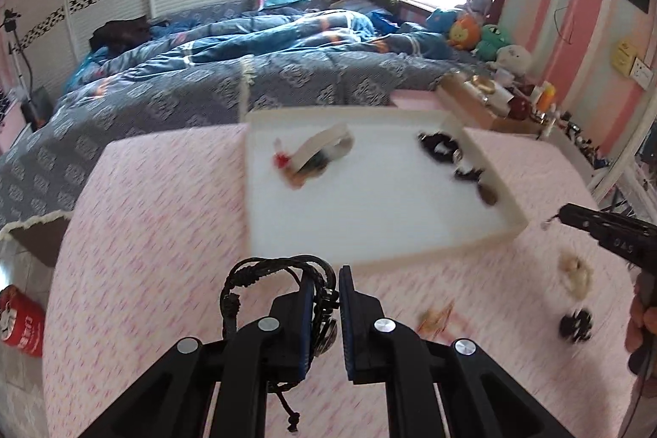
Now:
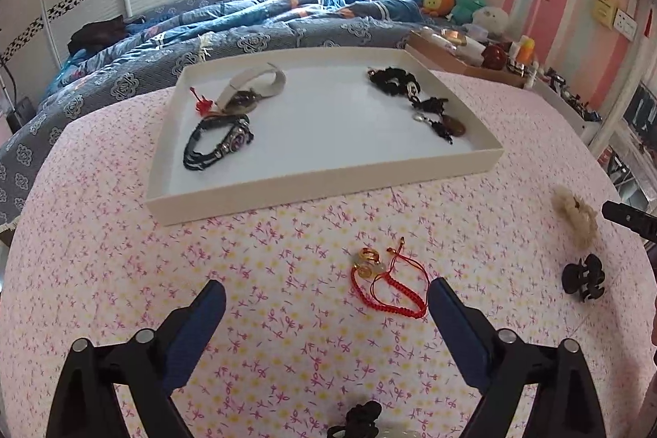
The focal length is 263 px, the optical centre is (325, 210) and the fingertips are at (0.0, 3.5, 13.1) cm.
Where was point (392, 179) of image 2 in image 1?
[447, 254]
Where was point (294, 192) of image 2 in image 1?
[378, 268]
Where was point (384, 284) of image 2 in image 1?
[440, 337]
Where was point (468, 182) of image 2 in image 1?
[498, 250]
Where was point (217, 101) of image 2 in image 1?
[292, 161]
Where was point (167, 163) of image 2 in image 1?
[253, 225]
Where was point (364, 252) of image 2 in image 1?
[427, 313]
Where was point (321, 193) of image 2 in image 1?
[395, 266]
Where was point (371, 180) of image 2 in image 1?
[431, 256]
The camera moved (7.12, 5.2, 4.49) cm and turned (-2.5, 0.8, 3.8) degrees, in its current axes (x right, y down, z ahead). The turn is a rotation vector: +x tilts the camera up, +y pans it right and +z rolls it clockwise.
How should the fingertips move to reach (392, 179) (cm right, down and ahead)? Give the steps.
In image 1: (447, 254)
Lens distortion: too large to triangulate
Depth ≈ 20.9 cm
Right of the camera ≈ 5.5 cm
Down from the camera ≈ -2.6 cm
Offset = (right, down, depth) - fingertips = (5.5, -2.6, 20.9) - (0.0, 3.5, 13.1) = (5.5, -6.1, 7.8) cm
Between the fingers? no
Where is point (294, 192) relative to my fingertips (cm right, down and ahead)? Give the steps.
In image 1: (378, 268)
Lens distortion: small
Corrected for the turn = (378, 268) rotated by (2.5, -0.8, -3.8) degrees = (377, 252)
Parallax in x = 377 - 294 = 83 px
Pixels from centre = 377 - 325 = 52 px
Depth = (focal length × move right - pixels from centre × move ahead) / parallax = (263 × 7.12 - 52 × 4.49) / 83 = (1872.56 - 233.48) / 83 = 1639.08 / 83 = 19.7 cm
Right of the camera = (x - centre x) × depth / focal length = (294 - 325) × 19.7 / 263 = -2.3 cm
Down from the camera = (y - centre y) × depth / focal length = (192 - 210) × 19.7 / 263 = -1.3 cm
Offset = (right, down, depth) - fingertips = (-2.3, -1.3, 19.7) - (0.0, 3.5, 13.1) = (-2.3, -4.8, 6.6) cm
Between the fingers? no
